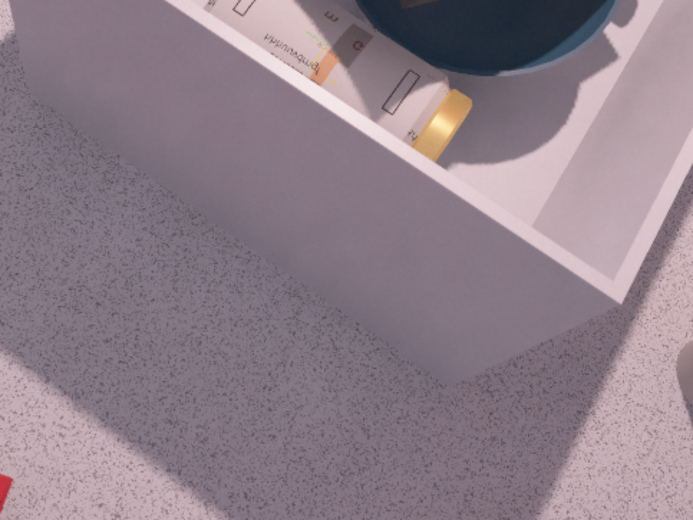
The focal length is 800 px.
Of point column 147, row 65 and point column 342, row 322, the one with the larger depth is point column 342, row 322.
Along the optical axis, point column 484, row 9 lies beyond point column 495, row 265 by 7.1in.
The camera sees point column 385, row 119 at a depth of 16.2in.
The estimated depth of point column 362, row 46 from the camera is 16.5in.
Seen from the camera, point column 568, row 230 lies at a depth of 16.5in.
